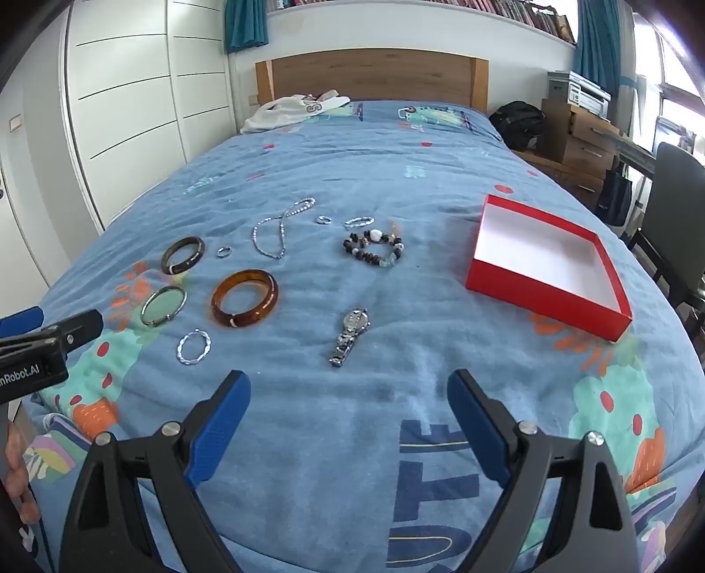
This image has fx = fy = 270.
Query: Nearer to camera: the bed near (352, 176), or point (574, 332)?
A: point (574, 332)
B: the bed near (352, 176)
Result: A: point (574, 332)
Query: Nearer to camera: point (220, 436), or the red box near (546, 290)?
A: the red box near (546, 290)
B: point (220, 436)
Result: B: point (220, 436)
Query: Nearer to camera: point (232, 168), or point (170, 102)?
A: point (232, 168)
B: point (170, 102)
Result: A: point (232, 168)
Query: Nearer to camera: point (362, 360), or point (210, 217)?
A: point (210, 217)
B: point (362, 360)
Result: B: point (362, 360)
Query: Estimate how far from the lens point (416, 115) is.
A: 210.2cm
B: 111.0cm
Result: B: 111.0cm
